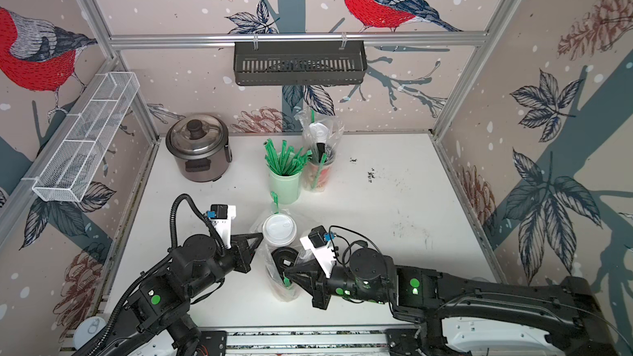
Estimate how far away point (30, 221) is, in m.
0.679
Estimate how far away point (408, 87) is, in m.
1.122
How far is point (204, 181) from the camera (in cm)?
106.8
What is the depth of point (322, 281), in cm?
55.1
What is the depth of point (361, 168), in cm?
112.0
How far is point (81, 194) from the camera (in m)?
0.680
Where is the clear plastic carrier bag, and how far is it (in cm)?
(322, 132), 99.2 cm
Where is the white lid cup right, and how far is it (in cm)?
(320, 130), 99.6 cm
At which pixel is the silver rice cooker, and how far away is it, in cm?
(200, 148), 93.9 cm
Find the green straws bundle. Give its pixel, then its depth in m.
(287, 162), 0.980 m
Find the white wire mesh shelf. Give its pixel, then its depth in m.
(111, 92), 0.931 m
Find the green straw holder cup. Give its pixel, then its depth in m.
(289, 186), 0.964 m
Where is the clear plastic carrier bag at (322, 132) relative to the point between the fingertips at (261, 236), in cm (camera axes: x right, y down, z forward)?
18.4, -27.5, 28.6
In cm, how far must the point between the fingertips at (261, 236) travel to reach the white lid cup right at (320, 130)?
44.0
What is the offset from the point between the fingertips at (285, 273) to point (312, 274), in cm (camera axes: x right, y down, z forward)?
5.1, -1.8, -5.5
